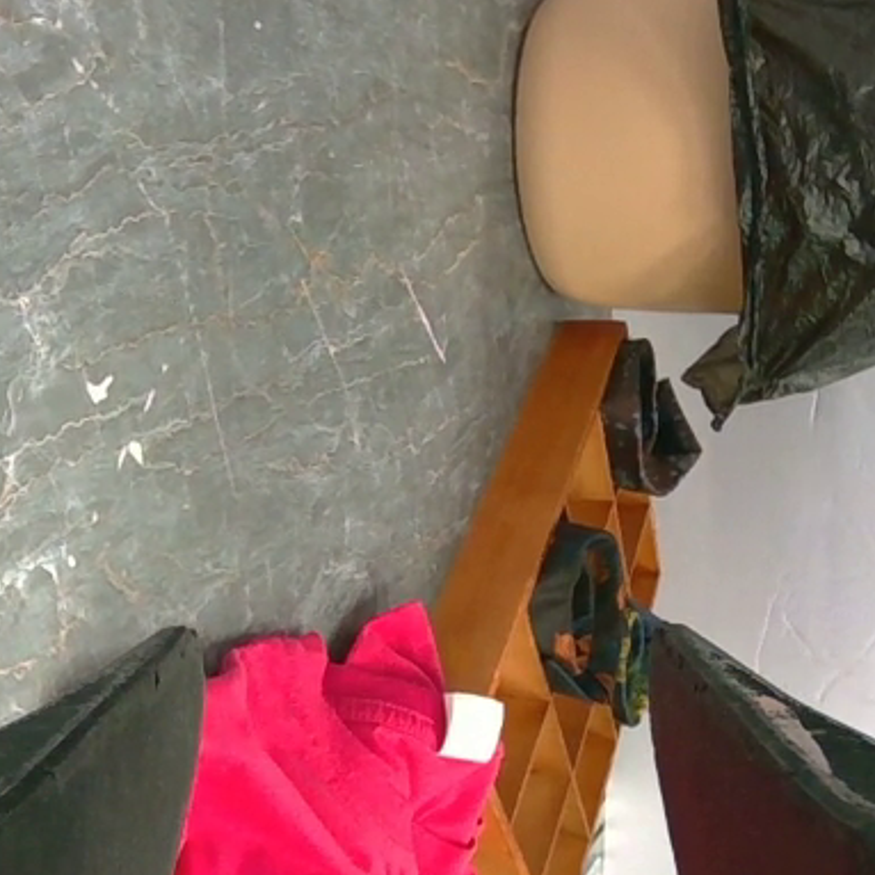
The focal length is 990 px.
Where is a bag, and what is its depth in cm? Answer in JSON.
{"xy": [853, 174], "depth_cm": 49.9}
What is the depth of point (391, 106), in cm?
45.0
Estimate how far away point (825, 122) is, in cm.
49.8
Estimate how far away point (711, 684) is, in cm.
11.6
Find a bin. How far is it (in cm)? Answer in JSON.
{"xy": [624, 140], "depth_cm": 55.8}
